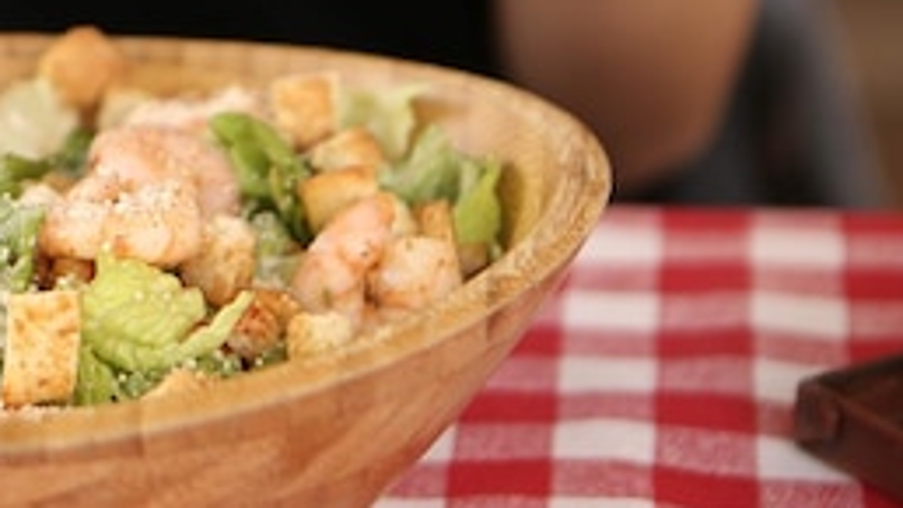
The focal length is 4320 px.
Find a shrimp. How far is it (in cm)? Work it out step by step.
Location: (141, 197)
Endpoints: (40, 236), (229, 166)
Size in pixels = sqrt((229 - 40)^2 + (236 - 166)^2) = 202 px
Physical size: about 3.9 cm
Depth = focal length * physical size / size in pixels = 4320 * 3.9 / 202 = 83.4 cm
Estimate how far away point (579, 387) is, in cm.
95.3
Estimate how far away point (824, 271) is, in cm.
100.7
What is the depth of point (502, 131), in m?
0.90
